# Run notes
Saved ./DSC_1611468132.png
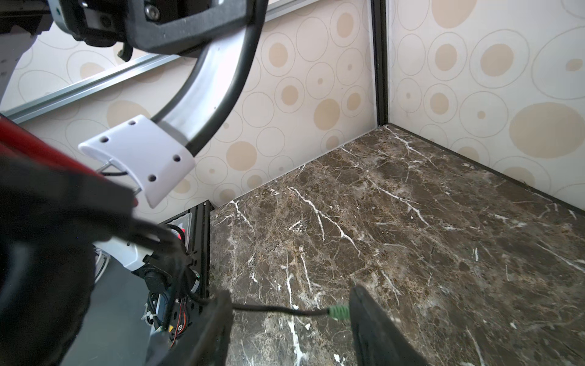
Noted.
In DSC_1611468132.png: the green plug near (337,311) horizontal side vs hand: right
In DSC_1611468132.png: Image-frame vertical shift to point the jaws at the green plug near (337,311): down
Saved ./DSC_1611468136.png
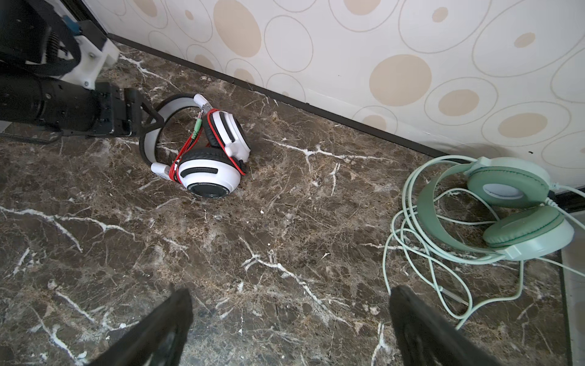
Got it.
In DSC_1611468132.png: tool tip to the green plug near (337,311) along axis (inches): 6.5
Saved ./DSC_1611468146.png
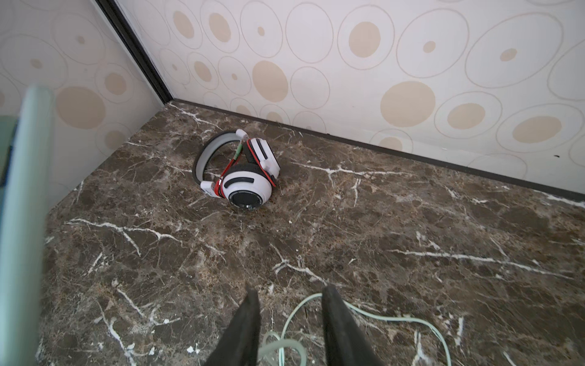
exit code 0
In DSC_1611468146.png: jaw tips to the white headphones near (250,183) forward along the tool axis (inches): 10.9
